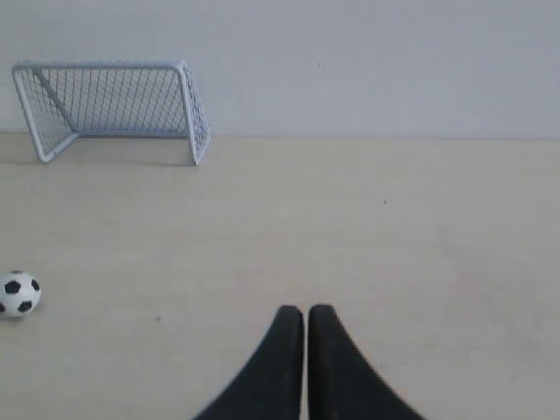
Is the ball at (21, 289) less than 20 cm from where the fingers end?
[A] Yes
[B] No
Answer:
[B]
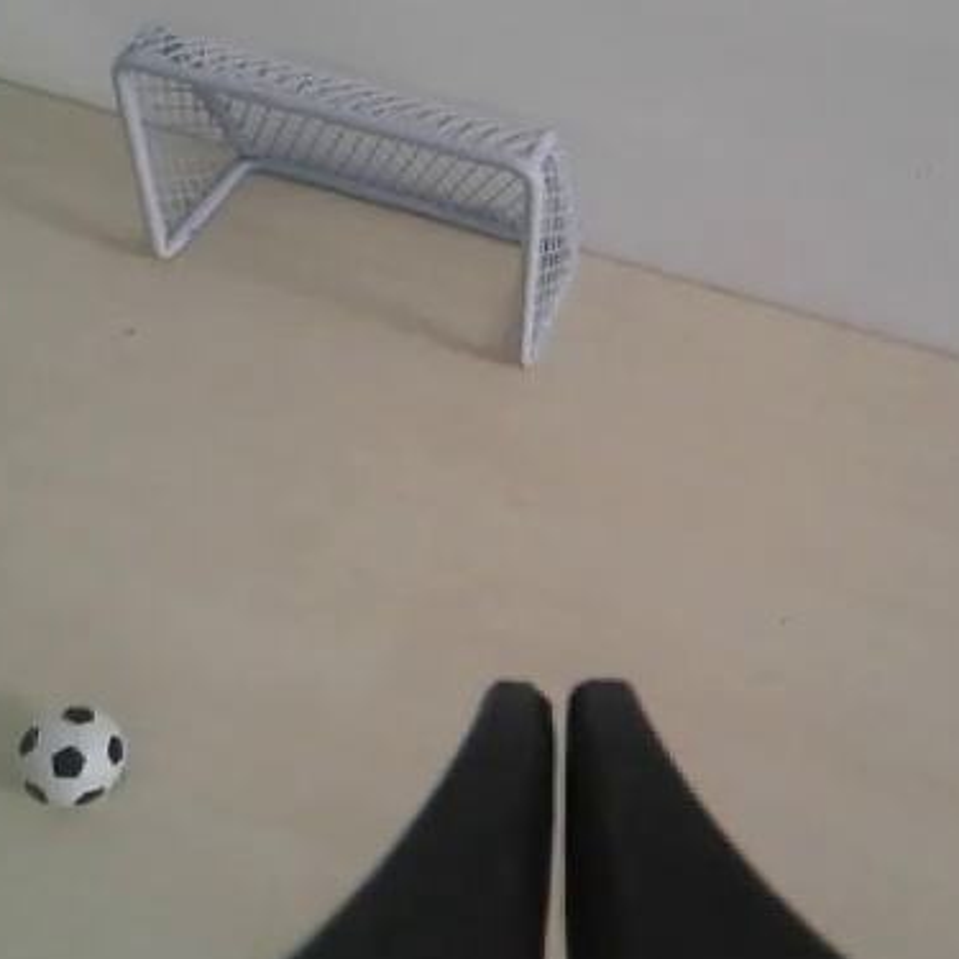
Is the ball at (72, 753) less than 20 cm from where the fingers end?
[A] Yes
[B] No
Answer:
[B]
